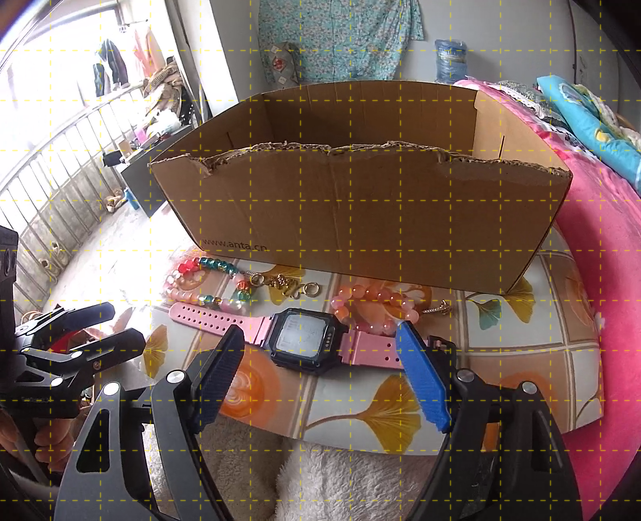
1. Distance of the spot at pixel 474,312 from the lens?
approx. 15.5 cm
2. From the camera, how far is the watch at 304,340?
approx. 15.1 cm
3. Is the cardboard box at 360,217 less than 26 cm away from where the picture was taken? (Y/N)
Y
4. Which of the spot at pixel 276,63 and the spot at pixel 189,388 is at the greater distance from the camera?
the spot at pixel 276,63
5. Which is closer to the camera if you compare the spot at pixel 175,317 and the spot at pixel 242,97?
the spot at pixel 175,317
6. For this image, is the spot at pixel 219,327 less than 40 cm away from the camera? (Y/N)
Y
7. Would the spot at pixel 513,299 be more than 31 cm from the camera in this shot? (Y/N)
N
